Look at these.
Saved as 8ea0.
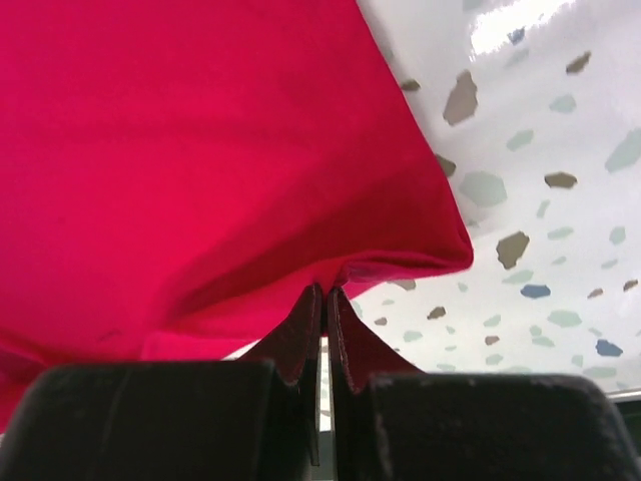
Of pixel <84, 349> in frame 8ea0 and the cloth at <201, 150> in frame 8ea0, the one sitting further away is pixel <84, 349> in frame 8ea0.
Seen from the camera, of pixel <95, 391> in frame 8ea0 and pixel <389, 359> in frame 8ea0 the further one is pixel <389, 359> in frame 8ea0.
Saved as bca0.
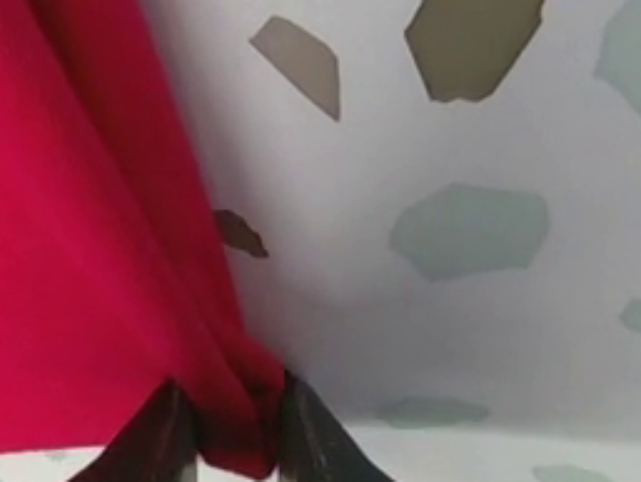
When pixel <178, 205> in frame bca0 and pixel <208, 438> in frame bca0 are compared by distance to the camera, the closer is pixel <178, 205> in frame bca0.
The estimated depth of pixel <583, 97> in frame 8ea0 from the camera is 15.2 cm.
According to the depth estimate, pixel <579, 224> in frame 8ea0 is 19.1 cm from the camera.
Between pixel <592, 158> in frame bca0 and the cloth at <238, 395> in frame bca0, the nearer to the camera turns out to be pixel <592, 158> in frame bca0.
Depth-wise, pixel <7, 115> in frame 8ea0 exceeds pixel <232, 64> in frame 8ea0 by 3.6 cm.
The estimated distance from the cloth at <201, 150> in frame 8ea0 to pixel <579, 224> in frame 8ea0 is 19.1 cm.
